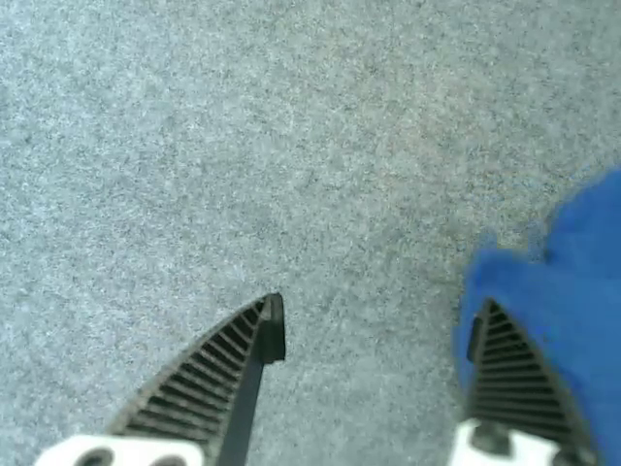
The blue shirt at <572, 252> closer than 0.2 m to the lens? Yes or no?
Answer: No
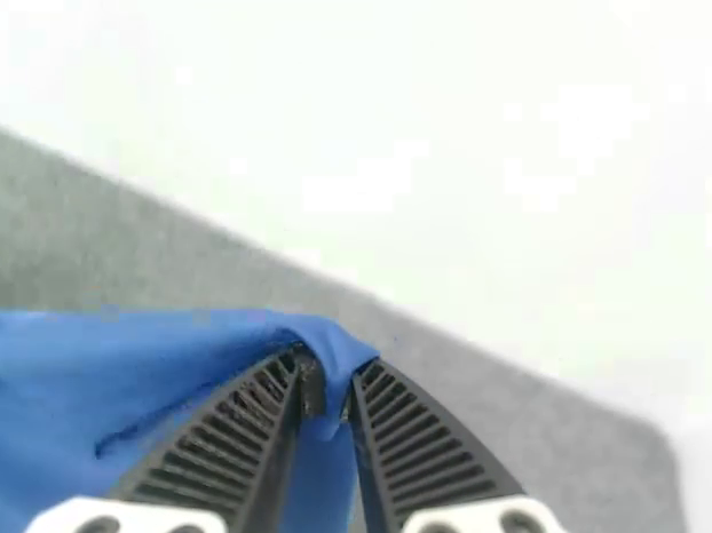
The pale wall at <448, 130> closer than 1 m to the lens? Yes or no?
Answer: Yes
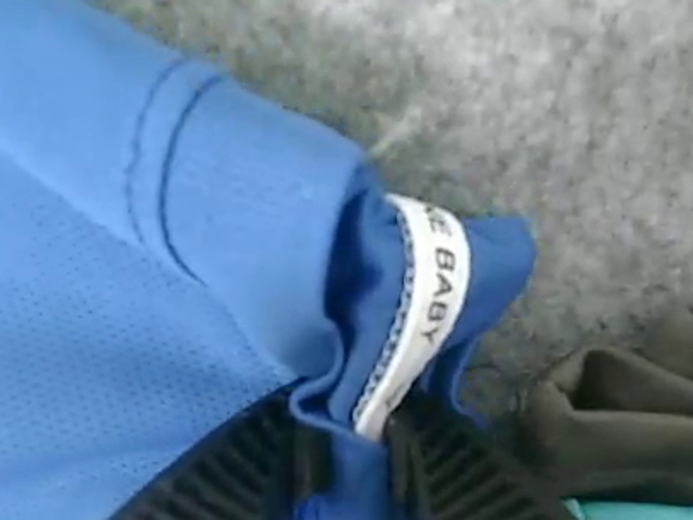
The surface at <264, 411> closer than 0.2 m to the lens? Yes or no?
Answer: Yes
